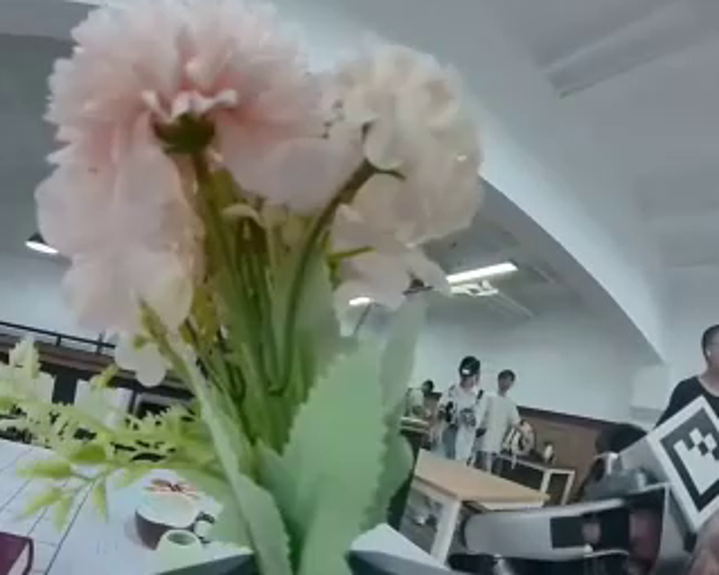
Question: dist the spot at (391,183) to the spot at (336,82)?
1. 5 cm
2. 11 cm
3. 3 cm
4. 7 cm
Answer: 3

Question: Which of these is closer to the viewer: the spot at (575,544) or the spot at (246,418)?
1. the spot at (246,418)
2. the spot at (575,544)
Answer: 1

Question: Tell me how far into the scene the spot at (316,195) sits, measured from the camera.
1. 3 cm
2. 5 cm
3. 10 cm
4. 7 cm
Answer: 3

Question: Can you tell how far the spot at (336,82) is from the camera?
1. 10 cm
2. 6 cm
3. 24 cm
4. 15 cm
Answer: 1

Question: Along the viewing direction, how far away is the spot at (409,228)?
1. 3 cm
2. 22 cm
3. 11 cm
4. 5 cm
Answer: 3

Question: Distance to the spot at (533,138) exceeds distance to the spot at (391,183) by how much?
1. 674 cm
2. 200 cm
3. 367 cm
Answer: 2

